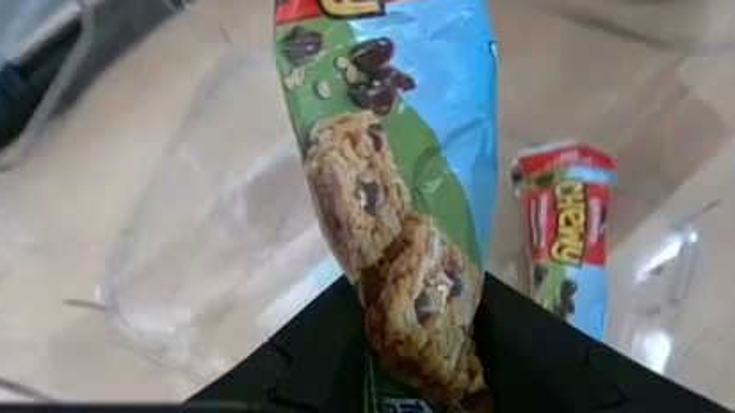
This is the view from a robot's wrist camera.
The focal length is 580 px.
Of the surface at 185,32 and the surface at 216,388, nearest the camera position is the surface at 216,388.
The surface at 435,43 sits 3.8 in from the camera.
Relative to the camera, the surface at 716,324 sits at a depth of 9.0 in.
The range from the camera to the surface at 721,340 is 8.9 in.
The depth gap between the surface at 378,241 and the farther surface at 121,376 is 6.1 in.
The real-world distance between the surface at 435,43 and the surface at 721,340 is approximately 7.9 in.
